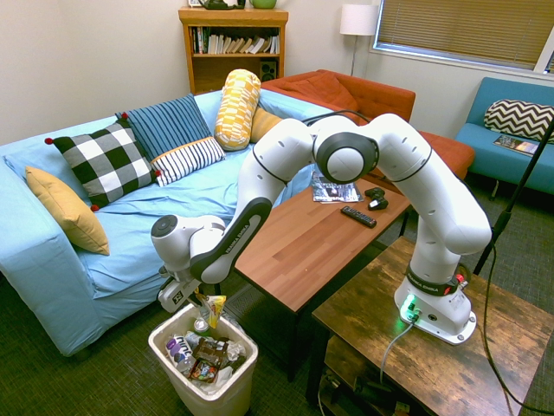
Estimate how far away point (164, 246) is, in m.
0.803
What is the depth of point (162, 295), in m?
0.882
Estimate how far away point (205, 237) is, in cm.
81.0
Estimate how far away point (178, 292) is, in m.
0.916
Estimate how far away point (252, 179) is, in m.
0.737
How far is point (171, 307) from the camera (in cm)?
90.7
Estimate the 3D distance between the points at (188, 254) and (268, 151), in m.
0.336
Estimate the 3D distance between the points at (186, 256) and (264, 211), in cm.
25.0
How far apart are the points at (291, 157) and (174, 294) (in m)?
0.481
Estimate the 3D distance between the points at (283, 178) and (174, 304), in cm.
45.9
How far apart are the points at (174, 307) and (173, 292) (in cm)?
5.1
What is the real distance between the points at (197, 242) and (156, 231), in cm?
9.9
